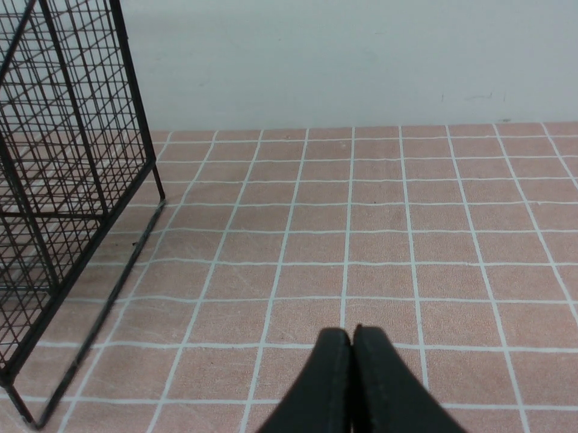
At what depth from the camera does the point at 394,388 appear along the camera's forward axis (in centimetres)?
8.4

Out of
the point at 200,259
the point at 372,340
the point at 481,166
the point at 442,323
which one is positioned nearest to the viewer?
the point at 372,340

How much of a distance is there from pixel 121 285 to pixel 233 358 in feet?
0.389

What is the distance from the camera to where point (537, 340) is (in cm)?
33.8

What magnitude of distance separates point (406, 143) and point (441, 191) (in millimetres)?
99

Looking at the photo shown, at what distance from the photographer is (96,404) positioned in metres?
0.331

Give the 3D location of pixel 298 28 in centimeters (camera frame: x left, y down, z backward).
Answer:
(-1.0, -18.8, -55.1)

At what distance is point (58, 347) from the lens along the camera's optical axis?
37.2cm

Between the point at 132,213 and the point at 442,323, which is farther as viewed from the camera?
the point at 132,213

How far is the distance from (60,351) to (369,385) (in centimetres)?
33.0

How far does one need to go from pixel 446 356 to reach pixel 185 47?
408 mm

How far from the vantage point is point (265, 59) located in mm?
573

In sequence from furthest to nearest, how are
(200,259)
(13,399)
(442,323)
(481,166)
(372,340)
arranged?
(481,166)
(200,259)
(442,323)
(13,399)
(372,340)

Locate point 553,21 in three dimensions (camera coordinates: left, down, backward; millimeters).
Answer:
(-260, -192, -524)

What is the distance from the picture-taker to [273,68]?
1.896ft

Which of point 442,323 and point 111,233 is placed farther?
point 111,233

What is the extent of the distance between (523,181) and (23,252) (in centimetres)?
43.5

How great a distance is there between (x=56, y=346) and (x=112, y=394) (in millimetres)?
64

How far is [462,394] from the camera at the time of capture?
0.310 metres

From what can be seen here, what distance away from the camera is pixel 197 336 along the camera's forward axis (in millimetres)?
369

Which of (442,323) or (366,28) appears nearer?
(442,323)

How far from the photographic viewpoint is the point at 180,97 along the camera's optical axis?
1.991 feet

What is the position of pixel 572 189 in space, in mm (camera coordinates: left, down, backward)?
(-257, -25, -479)
